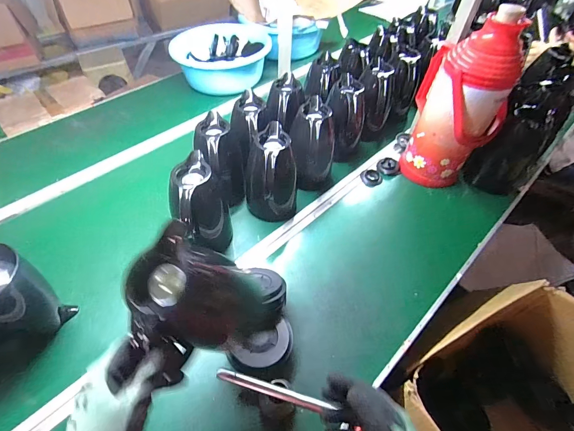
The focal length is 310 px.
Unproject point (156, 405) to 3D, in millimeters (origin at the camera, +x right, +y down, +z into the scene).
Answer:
(-212, 310, 474)

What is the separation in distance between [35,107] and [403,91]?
1365 millimetres

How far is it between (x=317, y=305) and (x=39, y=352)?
0.544 metres

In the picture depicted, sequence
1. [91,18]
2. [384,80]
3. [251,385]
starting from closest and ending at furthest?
[251,385]
[384,80]
[91,18]

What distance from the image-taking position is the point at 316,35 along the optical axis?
4.281 ft

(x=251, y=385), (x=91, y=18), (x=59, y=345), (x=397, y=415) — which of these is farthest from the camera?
(x=91, y=18)

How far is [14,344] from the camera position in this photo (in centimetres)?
52.5

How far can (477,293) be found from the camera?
3.327 feet

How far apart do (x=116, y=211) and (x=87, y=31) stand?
1.756 meters

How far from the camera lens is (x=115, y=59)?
1.987 m

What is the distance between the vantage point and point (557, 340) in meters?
0.779

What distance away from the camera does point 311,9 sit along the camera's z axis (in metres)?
1.407

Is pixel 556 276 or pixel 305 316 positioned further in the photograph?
pixel 556 276

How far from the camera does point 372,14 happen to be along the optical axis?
1.784 m

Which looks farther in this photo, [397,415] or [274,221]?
[274,221]

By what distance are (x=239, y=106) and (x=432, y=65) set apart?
49.3 cm

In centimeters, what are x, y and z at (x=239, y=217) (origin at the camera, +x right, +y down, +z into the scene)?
(-12.4, 0.7, 80.1)

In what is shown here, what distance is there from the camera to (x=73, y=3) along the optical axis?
187.5 centimetres

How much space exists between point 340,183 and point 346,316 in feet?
1.258

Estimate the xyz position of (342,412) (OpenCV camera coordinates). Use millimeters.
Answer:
(68, 245, 376)

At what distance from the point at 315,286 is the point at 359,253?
140mm

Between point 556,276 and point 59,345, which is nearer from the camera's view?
point 59,345

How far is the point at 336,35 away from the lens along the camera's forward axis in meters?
1.364
